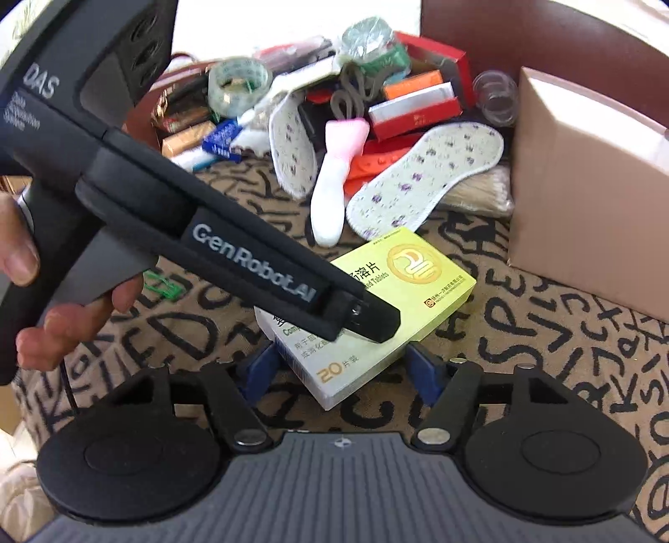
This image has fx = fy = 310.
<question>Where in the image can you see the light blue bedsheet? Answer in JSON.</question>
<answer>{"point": null}</answer>
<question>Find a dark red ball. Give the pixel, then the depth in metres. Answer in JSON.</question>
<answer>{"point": null, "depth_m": null}</answer>
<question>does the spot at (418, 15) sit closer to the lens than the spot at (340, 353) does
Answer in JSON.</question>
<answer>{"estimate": false}</answer>
